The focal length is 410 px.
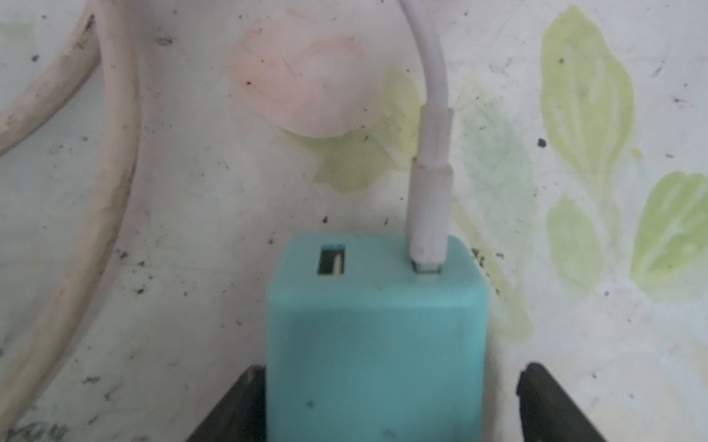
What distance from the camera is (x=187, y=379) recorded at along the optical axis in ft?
0.365

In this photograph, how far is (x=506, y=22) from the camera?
0.389 feet

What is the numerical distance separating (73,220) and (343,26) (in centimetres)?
8.6

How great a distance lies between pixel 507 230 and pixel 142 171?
0.101 metres

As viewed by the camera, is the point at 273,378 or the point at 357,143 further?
the point at 357,143

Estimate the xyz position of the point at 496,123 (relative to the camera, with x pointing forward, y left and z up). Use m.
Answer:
(0.116, -0.043, 0.027)

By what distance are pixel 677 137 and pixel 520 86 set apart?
53mm

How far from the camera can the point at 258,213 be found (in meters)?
0.114

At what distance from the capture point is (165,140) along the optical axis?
11.5 cm

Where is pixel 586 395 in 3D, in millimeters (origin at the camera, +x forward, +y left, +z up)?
(111, -63, -43)

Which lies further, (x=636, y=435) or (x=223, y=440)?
(x=636, y=435)

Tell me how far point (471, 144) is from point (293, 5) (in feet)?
0.216

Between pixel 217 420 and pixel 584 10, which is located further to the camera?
pixel 584 10

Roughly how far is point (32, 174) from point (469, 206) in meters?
0.116

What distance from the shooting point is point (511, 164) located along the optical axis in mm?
115

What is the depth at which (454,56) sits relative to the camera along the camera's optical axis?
0.118 metres

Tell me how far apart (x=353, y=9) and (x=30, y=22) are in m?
0.089

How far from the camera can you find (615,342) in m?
0.112

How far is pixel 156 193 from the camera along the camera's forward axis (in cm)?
11.4

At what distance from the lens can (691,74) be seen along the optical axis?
0.118 m

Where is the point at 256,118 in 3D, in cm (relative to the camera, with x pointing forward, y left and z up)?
(11.6, 2.7, 2.8)
